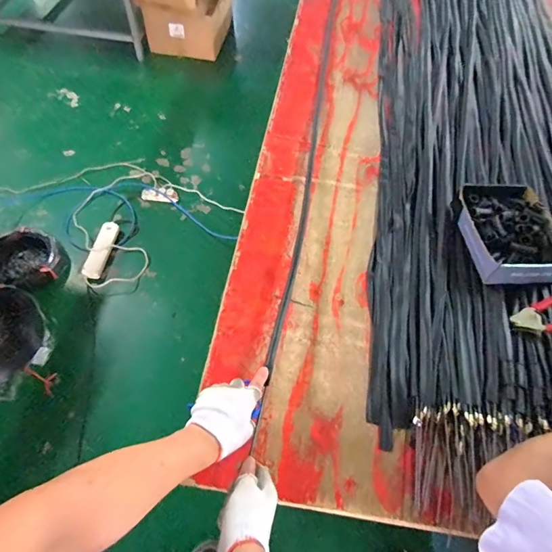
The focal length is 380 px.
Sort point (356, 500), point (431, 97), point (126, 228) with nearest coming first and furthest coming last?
point (356, 500), point (431, 97), point (126, 228)

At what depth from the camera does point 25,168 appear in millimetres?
2021

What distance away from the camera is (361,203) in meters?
1.009

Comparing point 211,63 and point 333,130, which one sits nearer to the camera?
point 333,130

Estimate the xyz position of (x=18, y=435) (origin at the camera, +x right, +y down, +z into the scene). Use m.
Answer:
(-0.897, 0.558, 1.310)

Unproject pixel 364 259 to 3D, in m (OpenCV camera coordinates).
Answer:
(0.215, -0.040, 0.910)

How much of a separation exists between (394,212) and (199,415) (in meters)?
0.704

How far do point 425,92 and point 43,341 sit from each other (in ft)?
5.520

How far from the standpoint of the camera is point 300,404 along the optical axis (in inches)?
28.38

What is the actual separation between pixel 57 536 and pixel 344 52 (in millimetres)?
1521

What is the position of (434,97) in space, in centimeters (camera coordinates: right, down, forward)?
(53.2, -60.0, 126.0)

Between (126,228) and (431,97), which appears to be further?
(126,228)

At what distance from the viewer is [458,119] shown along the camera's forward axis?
118.8cm

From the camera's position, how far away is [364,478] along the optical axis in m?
0.663

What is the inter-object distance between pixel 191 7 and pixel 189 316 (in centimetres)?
192.4

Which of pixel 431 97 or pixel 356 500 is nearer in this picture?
pixel 356 500

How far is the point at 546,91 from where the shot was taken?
1304mm

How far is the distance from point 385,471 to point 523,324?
0.425 m

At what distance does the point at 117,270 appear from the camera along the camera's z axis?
1.675 m

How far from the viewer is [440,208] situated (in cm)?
98.9

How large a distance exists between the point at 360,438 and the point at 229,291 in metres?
0.398

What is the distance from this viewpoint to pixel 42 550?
0.341 metres

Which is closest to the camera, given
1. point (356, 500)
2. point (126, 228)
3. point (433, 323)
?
point (356, 500)
